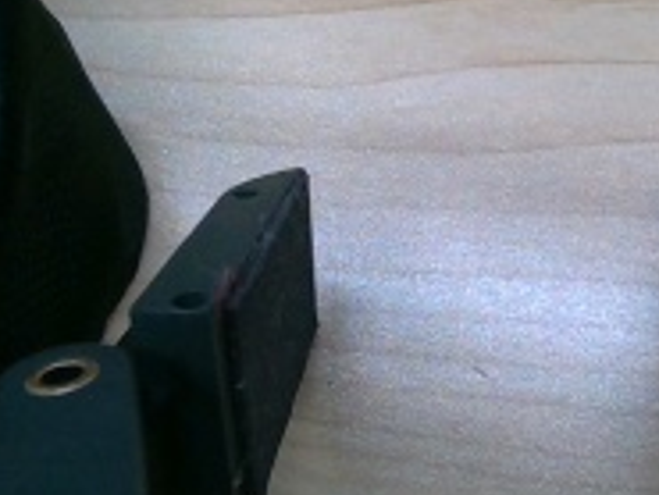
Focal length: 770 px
> Guess how far point <543, 332> is from the lens. Give it in centimetres. Round it. Leave out the unit.
10
> Distance, point <543, 332> to point <372, 108>, in centimetres? Round it. Leave out the unit.
5
> Range to point <204, 475>, in centimetres? Round it. Leave out the unit.
7
> delta depth point <585, 87> vs point <23, 265>, in centimetres? Round it. Leave out the unit.
3
> Need depth of point <479, 332> from the camera. Give it in centimetres. Round it. Leave out the unit.
11
